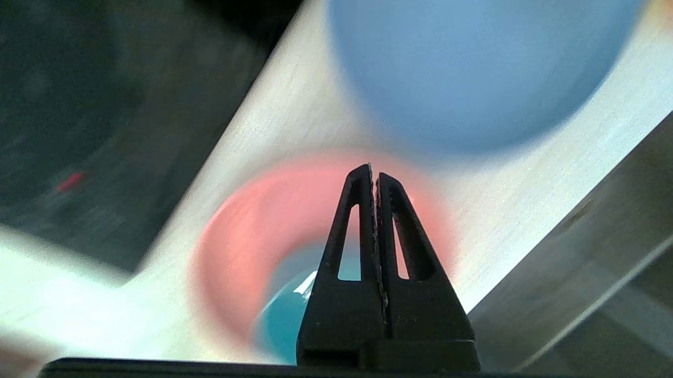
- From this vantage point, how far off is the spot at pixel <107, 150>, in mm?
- 237 millimetres
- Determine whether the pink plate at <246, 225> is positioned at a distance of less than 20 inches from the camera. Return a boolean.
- true
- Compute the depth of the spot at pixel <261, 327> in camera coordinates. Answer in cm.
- 29.3 centimetres
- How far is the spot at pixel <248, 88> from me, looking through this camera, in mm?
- 234 millimetres
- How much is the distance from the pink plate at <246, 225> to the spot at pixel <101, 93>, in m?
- 0.130 metres
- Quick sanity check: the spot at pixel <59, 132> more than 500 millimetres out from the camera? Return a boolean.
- false
